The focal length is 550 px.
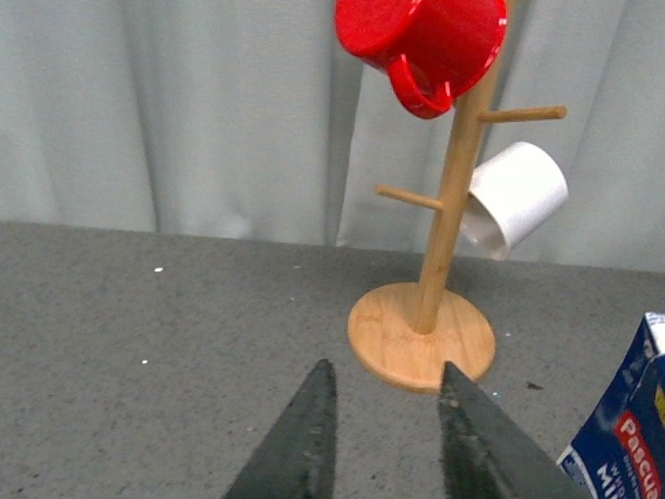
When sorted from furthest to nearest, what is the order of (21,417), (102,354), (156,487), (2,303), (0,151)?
(0,151)
(2,303)
(102,354)
(21,417)
(156,487)

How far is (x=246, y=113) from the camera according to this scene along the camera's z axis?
52.9 cm

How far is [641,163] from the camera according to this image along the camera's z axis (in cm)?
54.6

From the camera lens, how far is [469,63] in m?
0.308

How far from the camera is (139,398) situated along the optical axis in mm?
412

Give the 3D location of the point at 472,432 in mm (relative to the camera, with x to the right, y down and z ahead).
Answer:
(20, 26, 77)

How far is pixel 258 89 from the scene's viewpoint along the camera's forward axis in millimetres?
514

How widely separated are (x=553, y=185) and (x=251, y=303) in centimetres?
28.1

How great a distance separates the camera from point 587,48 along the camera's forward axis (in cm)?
47.7

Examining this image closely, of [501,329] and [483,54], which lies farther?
[501,329]

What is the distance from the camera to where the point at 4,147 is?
1.831 ft

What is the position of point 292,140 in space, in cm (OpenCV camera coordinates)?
(-3.9, -10.5, 53.9)

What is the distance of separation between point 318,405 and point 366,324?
1.335 feet

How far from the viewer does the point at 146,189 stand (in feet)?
1.898

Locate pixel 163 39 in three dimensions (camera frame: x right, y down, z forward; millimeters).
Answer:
(-153, -190, 504)

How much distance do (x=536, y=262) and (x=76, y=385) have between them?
480 mm

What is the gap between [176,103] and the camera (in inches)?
21.03

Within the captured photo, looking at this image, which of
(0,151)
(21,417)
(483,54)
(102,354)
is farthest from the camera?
(0,151)

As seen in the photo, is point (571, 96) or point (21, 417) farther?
point (571, 96)

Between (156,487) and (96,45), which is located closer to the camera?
(156,487)

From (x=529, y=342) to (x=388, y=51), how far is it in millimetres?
321

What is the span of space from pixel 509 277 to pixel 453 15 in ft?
1.169

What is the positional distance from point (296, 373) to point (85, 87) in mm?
333
